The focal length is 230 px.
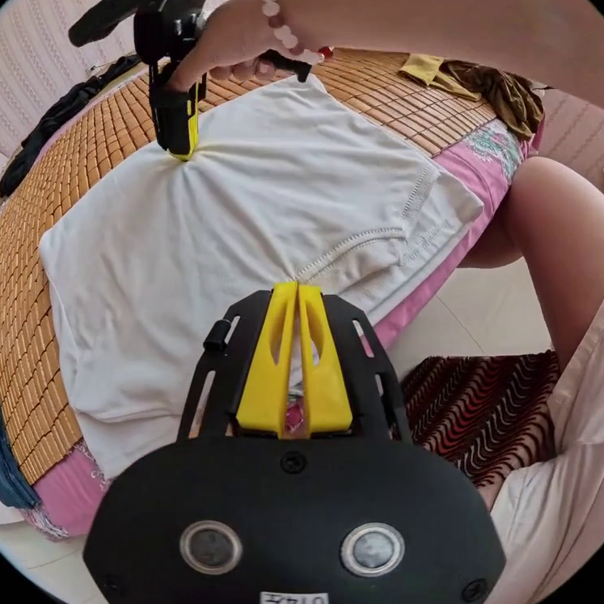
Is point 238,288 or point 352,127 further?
point 352,127

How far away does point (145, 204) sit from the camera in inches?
7.91

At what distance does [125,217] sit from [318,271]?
0.732 ft

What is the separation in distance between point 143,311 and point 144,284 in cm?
2.6

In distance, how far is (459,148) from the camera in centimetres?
22.9

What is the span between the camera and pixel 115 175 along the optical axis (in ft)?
0.722

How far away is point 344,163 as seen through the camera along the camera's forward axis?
212 millimetres

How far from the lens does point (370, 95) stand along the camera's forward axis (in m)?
0.258

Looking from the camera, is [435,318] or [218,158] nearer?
[218,158]

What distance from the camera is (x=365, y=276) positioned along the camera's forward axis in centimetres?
18.7

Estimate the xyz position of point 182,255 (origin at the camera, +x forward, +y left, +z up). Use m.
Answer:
(0.186, 0.108, 0.041)

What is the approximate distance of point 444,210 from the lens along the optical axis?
0.659 ft

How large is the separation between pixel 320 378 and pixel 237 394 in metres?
0.028

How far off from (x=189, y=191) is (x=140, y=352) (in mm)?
165

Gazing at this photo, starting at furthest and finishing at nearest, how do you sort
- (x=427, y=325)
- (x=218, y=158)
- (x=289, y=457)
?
1. (x=427, y=325)
2. (x=218, y=158)
3. (x=289, y=457)

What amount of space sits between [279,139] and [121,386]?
0.981 feet

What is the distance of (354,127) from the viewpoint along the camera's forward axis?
0.222 m

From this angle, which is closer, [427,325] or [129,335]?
[129,335]

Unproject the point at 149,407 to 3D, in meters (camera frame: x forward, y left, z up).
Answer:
(0.150, 0.122, -0.088)

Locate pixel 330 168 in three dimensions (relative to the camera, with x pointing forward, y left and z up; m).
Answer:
(0.210, -0.030, 0.138)

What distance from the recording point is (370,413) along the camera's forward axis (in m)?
0.065

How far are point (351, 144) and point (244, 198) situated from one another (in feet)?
0.460

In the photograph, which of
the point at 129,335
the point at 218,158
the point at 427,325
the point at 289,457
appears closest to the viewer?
the point at 289,457
